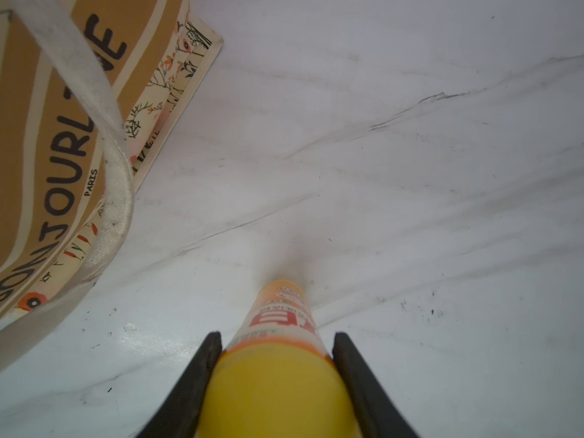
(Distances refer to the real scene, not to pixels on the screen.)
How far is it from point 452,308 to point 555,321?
0.366 feet

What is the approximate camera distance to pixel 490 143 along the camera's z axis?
292 millimetres

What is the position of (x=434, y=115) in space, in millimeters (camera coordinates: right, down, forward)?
(163, -112, 290)

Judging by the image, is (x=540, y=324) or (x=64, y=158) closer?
(x=64, y=158)

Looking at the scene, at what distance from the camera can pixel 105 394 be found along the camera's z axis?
25.3cm

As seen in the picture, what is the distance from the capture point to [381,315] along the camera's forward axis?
0.276 meters

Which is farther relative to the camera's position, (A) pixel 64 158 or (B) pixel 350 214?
(B) pixel 350 214

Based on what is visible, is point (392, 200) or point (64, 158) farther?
point (392, 200)

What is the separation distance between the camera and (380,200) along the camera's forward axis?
0.923 feet

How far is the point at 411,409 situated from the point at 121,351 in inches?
12.34

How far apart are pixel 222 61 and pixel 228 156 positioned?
10.6cm

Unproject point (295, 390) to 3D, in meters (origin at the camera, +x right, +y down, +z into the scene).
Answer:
(0.001, 0.043, 0.067)

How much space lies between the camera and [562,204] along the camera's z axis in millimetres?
295

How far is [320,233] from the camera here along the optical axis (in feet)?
0.904

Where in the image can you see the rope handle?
(111, 197)

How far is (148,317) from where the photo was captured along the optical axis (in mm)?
260

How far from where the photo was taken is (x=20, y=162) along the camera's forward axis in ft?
0.381

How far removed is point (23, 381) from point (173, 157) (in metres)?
0.275
